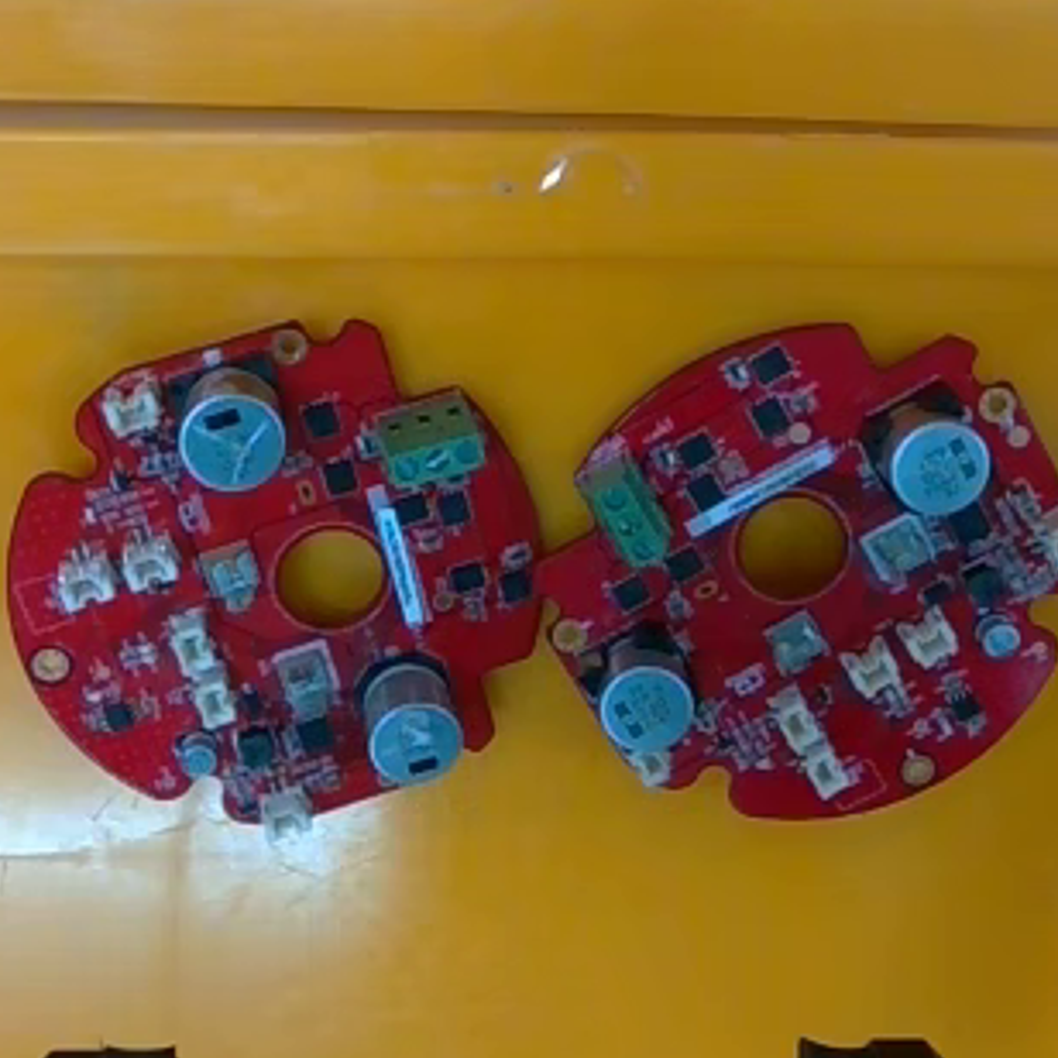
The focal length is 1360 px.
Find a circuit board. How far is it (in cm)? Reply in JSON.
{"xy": [946, 510], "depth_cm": 21.7}
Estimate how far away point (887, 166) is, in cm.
15.5
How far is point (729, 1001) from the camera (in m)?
0.288
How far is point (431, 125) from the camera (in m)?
0.153
